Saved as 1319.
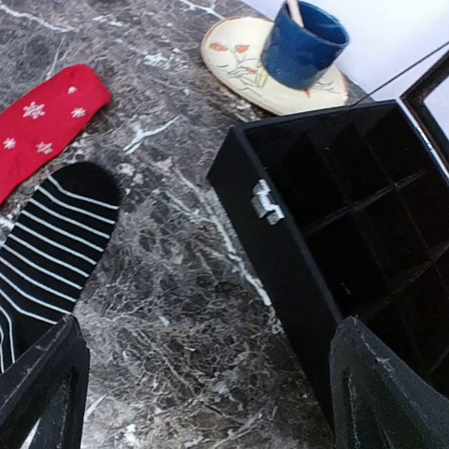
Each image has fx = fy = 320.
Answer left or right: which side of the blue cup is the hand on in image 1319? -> left
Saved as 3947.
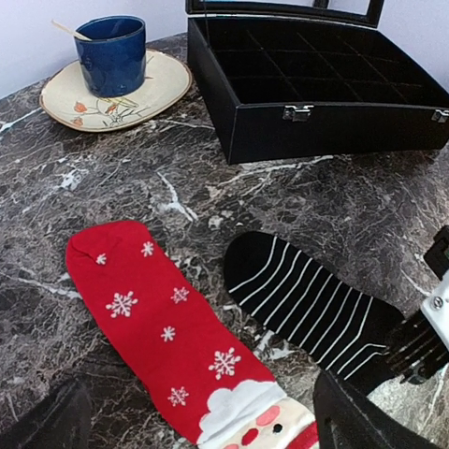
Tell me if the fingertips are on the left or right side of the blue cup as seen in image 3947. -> right
